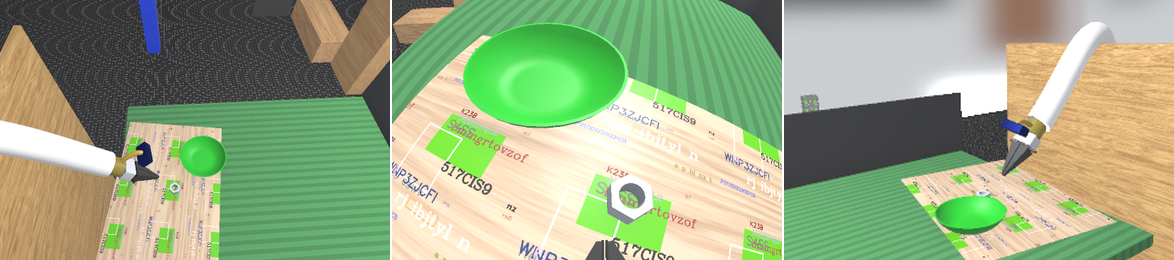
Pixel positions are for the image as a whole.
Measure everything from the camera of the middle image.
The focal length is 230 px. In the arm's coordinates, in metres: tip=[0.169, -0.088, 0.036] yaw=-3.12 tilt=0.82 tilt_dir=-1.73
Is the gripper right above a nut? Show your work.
Nut: at (637, 191)
Going straight down, the gripper lands at: (588, 257)
Error right in the image ≈ 0.038 m
Error up in the image ≈ 0.051 m
Image right, in the arm's axes = (cos(yaw), sin(yaw)) = (cos(-3.12), sin(-3.12)) = (-1.000, -0.022)
Image up, in the arm's axes = (-sin(yaw), cos(yaw)) = (0.022, -1.000)
Move = error right × image right + error up × image up = 0.038 × (-1.000, -0.022) + 0.051 × (0.022, -1.000) = (-0.037, -0.052) m
Target = tip + move = (0.169, -0.088) + (-0.037, -0.052) = (0.132, -0.140) m
Length of the move = √((-0.037)² + (-0.052)²) = 0.064 m
Lined up (within 0.02 m)? 0.064 ≥ 0.02, so no
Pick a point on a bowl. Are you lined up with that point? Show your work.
Bowl: at (545, 75)
Going straight down, the gripper lands at: (588, 257)
Error right in the image ≈ -0.051 m
Error up in the image ≈ 0.181 m
Image right, in the arm's axes = (cos(yaw), sin(yaw)) = (cos(-3.12), sin(-3.12)) = (-1.000, -0.022)
Image up, in the arm's axes = (-sin(yaw), cos(yaw)) = (0.022, -1.000)
Move = error right × image right + error up × image up = -0.051 × (-1.000, -0.022) + 0.181 × (0.022, -1.000) = (0.055, -0.180) m
Target = tip + move = (0.169, -0.088) + (0.055, -0.180) = (0.224, -0.268) m
Length of the move = √(0.055² + (-0.180)²) = 0.188 m
Lined up (within 0.02 m)? 0.188 ≥ 0.02, so no
